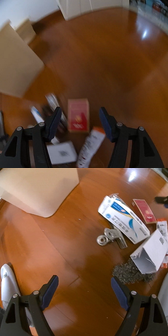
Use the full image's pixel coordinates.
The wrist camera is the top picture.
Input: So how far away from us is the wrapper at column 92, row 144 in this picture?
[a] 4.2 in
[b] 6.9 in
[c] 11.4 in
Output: b
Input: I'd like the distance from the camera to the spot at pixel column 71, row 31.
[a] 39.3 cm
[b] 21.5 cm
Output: a
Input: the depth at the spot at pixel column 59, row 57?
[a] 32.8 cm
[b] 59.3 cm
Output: a
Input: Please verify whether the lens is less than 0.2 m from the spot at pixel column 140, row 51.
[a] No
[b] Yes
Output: a
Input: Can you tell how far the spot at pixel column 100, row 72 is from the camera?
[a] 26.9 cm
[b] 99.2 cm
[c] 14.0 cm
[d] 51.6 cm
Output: a
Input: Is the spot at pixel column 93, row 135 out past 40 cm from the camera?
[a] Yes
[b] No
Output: b
